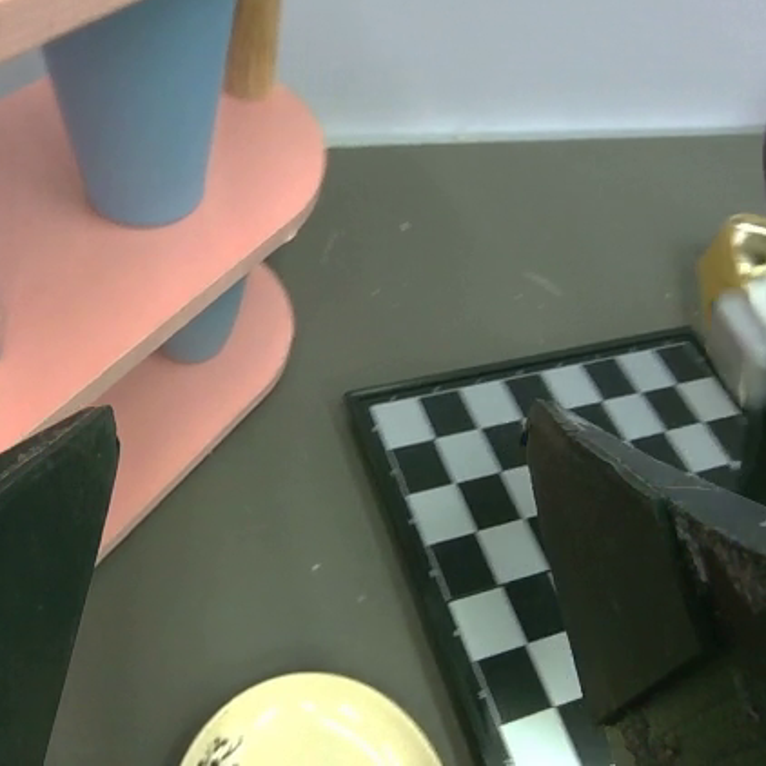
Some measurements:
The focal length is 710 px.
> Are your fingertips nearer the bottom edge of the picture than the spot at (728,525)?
no
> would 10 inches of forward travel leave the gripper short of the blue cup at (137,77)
no
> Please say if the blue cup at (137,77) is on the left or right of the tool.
left
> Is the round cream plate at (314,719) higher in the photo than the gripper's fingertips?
no
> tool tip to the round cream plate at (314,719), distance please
12.3 inches
